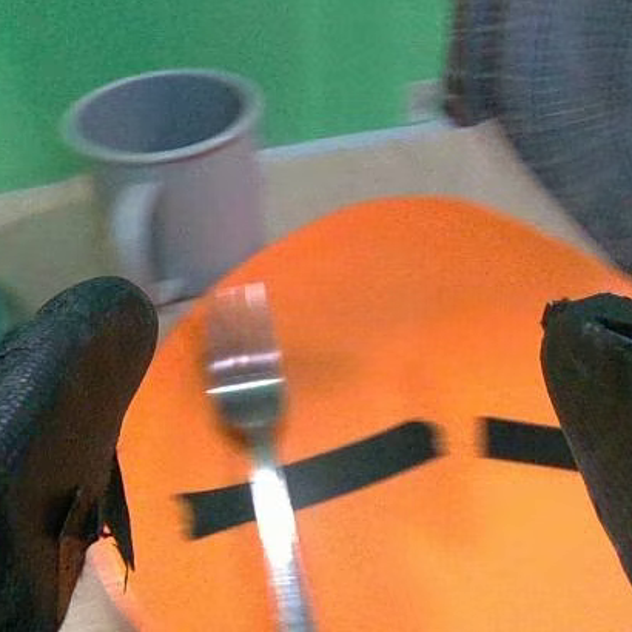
For my lab report, what is the width of the grey cup? Reply in plain English.
Looks like 2.7 inches.
What's your best estimate of how long the grey cup is? Reply in plain English.
My estimate is 4.1 inches.
How far from the camera would you say the silver fork is? Reply in plain English.
10.0 inches, roughly.
